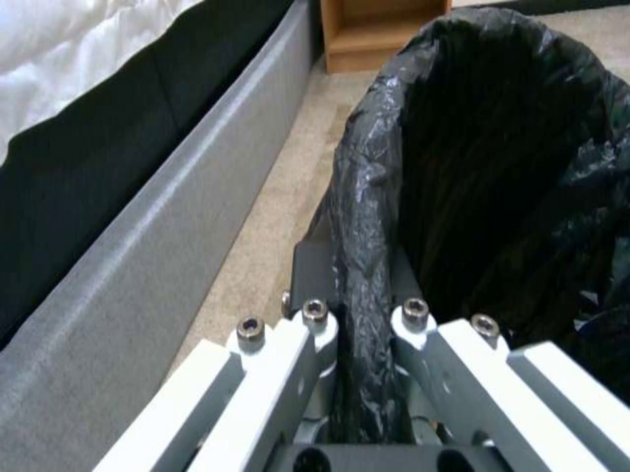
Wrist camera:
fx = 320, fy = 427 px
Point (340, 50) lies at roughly 111.0 cm from the camera.
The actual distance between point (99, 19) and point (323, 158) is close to 54.0 cm.
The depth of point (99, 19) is 35.6 cm.
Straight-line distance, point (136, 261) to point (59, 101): 16.2 cm.
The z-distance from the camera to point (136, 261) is 42.2 cm.
